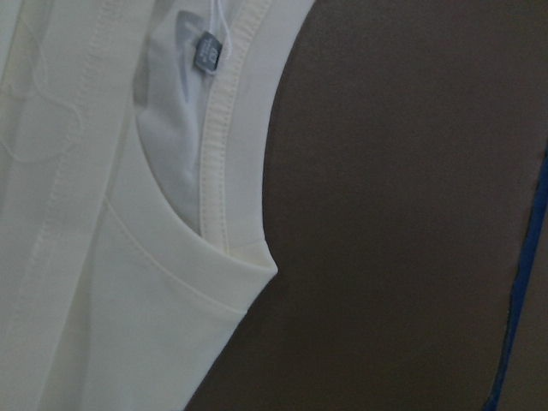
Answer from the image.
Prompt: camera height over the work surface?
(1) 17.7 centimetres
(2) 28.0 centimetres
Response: 1

